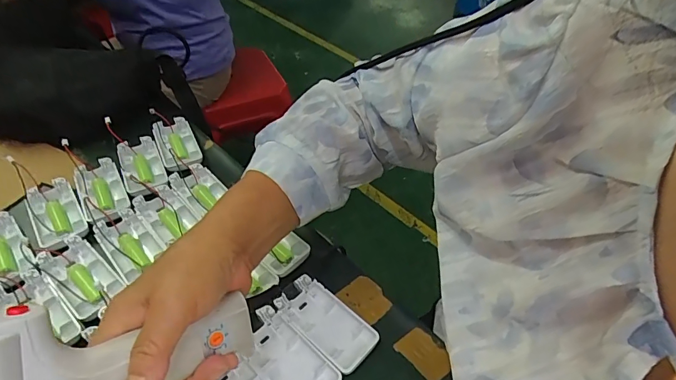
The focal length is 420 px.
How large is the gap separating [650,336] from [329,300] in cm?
24.5

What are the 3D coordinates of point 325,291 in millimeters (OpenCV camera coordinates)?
(-12, 94, 387)

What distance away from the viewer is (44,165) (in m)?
0.457

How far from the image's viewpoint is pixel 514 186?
26.0 centimetres

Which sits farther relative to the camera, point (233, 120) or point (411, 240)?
point (411, 240)

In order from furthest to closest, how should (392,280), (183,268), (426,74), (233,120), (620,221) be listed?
(392,280)
(233,120)
(426,74)
(183,268)
(620,221)

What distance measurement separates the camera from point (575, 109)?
0.223 meters

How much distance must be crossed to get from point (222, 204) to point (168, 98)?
308 mm

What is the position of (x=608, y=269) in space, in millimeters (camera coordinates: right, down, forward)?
(138, 41, 213)

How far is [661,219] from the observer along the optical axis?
19.2 centimetres

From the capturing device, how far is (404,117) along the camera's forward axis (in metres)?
0.330

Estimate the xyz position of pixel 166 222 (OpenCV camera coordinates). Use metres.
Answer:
(-0.179, 0.034, 0.435)

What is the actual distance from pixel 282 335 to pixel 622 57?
1.020 ft

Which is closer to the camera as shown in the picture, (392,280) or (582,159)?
(582,159)

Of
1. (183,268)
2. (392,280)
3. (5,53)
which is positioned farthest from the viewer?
(392,280)

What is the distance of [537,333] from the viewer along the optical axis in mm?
254

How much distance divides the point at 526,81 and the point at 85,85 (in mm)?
509

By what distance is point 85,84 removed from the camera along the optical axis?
516mm

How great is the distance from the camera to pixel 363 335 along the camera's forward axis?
360mm

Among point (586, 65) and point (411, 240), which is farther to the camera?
point (411, 240)

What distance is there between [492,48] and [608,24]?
6.7 cm

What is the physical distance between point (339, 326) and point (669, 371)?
0.236 metres

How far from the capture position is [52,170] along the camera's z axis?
45.8cm
